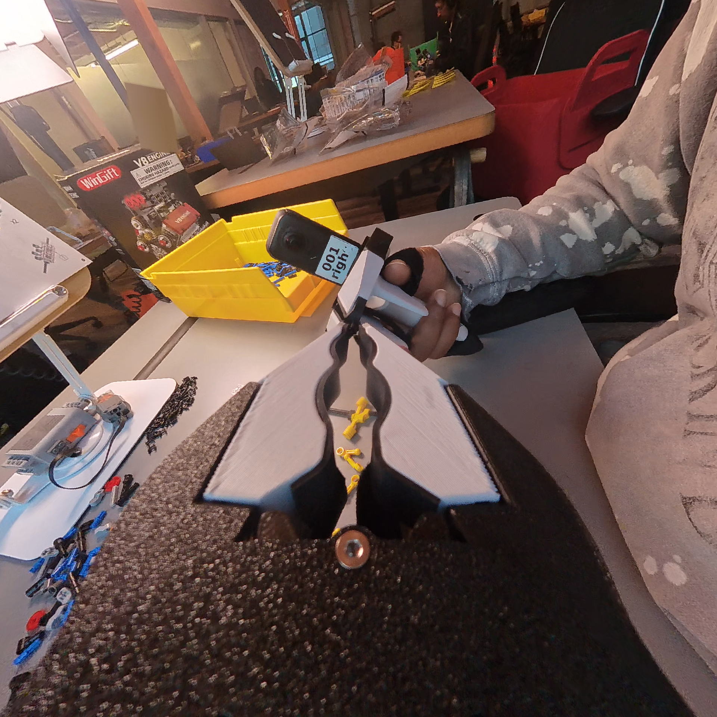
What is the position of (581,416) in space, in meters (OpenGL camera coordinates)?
(0.181, -0.047, -0.244)

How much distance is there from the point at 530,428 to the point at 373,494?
140 mm

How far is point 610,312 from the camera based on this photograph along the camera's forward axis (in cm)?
35.2

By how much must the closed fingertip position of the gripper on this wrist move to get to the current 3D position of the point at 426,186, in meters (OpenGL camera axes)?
(0.586, 1.467, -2.433)

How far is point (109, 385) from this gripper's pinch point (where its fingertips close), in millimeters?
505

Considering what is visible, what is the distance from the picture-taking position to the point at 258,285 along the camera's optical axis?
16.01 inches

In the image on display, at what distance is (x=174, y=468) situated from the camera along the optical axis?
0.07m

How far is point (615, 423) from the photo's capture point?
0.639 feet

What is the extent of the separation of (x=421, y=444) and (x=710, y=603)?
168 mm

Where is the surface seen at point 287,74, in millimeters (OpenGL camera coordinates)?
(-193, 772, -816)

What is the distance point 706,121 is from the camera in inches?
7.18

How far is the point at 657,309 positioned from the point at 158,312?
82.0cm

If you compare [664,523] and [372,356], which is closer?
[372,356]

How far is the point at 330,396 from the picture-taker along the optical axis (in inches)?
4.11

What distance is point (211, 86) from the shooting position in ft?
13.98

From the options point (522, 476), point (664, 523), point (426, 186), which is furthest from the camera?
point (426, 186)

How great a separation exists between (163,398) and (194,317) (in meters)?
0.21

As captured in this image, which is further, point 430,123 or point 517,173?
point 517,173

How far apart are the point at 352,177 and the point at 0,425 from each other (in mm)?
2270

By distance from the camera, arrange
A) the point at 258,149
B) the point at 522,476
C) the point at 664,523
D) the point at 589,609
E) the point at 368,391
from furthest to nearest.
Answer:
1. the point at 258,149
2. the point at 664,523
3. the point at 368,391
4. the point at 522,476
5. the point at 589,609

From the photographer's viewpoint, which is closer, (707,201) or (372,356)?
(372,356)

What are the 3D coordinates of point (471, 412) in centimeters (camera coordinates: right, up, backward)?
(3.2, -1.5, -8.6)

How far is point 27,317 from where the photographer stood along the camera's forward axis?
0.30m

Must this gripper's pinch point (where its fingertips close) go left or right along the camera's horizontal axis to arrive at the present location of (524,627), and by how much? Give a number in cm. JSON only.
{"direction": "right", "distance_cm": 2.4}

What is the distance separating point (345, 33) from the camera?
4.72 meters

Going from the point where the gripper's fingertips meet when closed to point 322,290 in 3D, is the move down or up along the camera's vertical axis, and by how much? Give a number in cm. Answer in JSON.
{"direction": "up", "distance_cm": 9.8}

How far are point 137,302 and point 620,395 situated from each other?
2.25 metres
